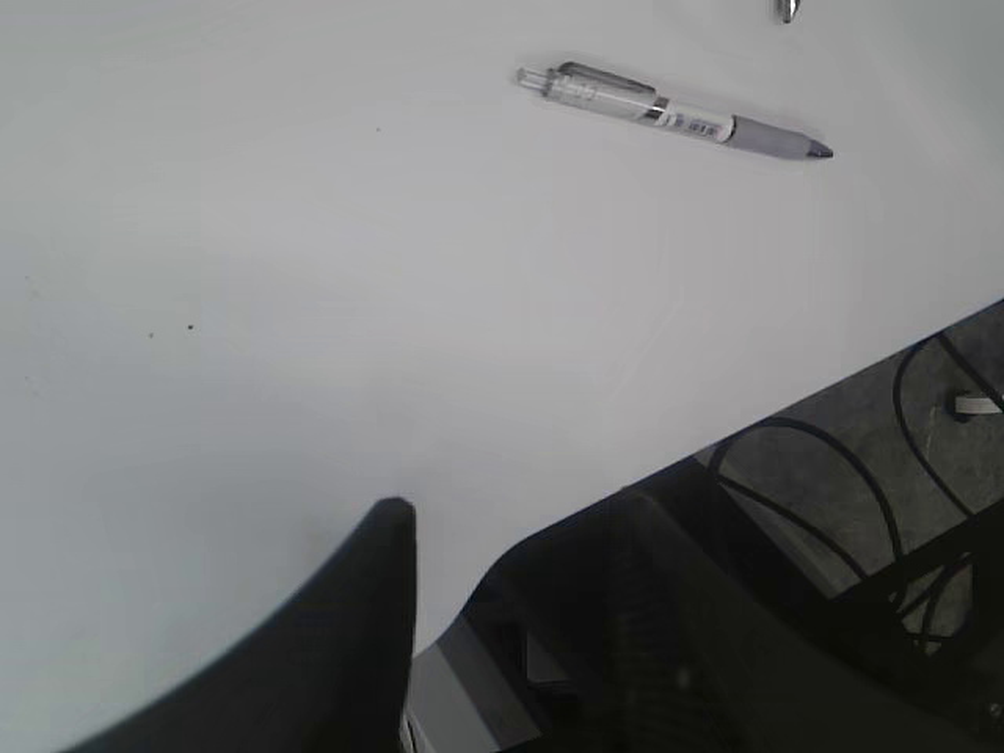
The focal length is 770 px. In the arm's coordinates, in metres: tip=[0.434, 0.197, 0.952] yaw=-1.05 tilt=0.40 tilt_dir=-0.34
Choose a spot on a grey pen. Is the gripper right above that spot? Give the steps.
Grey pen: pixel (584, 87)
Where the gripper would land: (362, 382)
Gap right in the image ≈ 0.086 m
Gap up in the image ≈ 0.114 m
Image right, in the arm's axes = (cos(yaw), sin(yaw)) = (cos(-1.05), sin(-1.05)) = (0.498, -0.867)
Image up, in the arm's axes = (-sin(yaw), cos(yaw)) = (0.867, 0.498)
Move = gap right * image right + gap up * image up = 0.086 * (0.498, -0.867) + 0.114 * (0.867, 0.498) = (0.142, -0.018) m
Goal = tip + move = (0.434, 0.197) + (0.142, -0.018) = (0.576, 0.179) m
Distance to move = sqrt(0.142^2 + (-0.018)^2) = 0.143 m
Lined up (within 0.02 m)? 0.143 >= 0.02, so no
